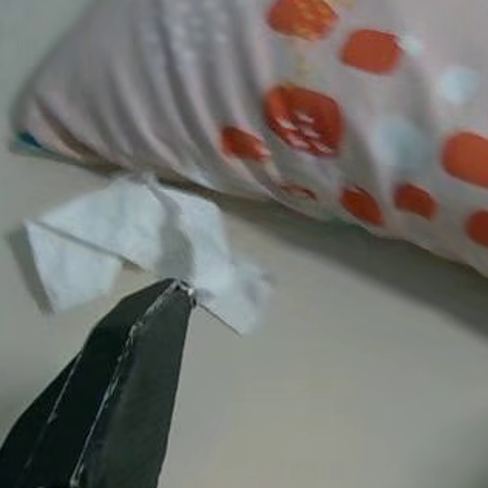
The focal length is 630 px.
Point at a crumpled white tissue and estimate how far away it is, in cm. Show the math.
Pixel: (138, 240)
Edge pixels: (10, 234), (251, 261)
Apparent size = √((251 − 10)² + (261 − 234)²) = 243 px
Actual size ≈ 14.1 cm
Distance from the camera = focal length × actual size ÷ apparent size = 630 × 14.1 ÷ 243 = 36.6 cm
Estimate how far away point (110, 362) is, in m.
0.079
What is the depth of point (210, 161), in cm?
35.4
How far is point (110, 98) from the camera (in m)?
0.362
